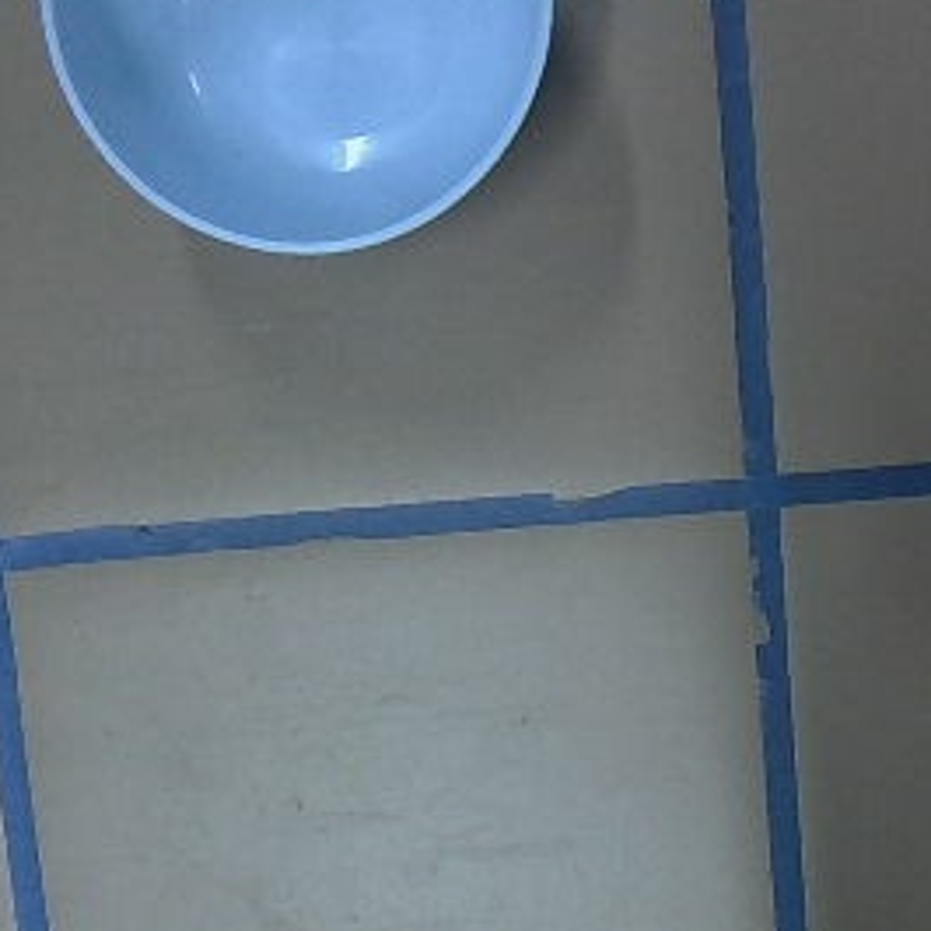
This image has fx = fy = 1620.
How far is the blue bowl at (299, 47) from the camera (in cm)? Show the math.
Physical size ~ 13.0 cm
Opposite edges: (54, 59), (544, 59)
Size in pixels = 544 - 54 = 490 px
Distance from the camera = focal length * physical size / size in pixels = 1620 * 13.0 / 490 = 43.0 cm
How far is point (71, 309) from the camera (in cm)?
49.3
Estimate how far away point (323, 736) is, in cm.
51.1
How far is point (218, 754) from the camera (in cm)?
51.2
